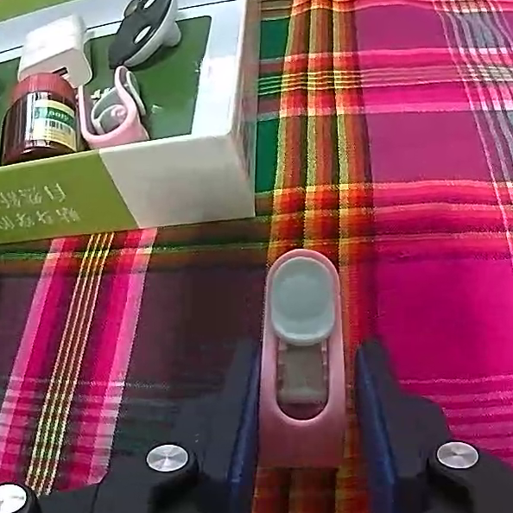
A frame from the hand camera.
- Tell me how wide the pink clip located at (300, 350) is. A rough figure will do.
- 17 mm
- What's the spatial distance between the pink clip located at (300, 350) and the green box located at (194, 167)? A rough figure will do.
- 60 mm
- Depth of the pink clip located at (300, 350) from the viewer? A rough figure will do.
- 110 mm
